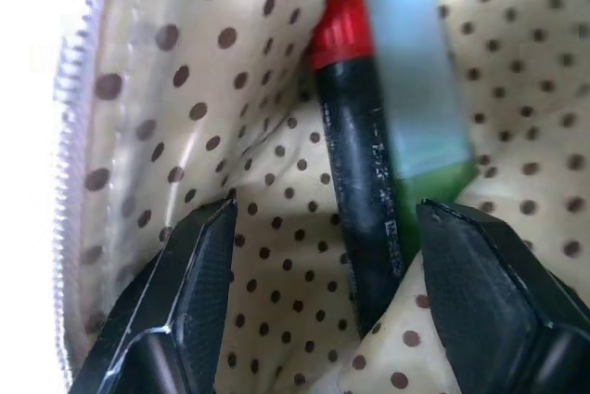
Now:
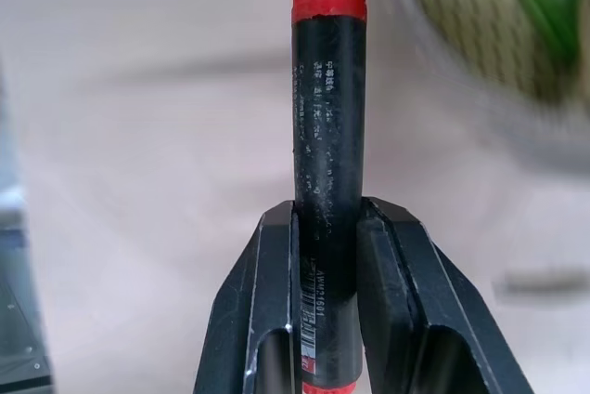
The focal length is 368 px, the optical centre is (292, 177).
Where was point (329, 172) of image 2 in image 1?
moved
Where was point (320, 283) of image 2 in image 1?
moved
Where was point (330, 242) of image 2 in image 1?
moved
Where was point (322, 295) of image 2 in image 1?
moved
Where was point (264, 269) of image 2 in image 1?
on the gripper
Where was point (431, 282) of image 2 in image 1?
on the gripper
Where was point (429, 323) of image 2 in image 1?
on the gripper
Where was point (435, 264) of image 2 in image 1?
on the gripper
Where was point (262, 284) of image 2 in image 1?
on the gripper
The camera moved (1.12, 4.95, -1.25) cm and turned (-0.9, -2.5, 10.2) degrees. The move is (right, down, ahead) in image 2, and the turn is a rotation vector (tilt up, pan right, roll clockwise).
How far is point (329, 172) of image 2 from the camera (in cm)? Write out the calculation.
Match in image 1: it moved, so can't triangulate
Depth by eye ≈ 8.1 cm
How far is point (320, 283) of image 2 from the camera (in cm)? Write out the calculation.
Match in image 1: it moved, so can't triangulate
Depth by eye ≈ 8.5 cm
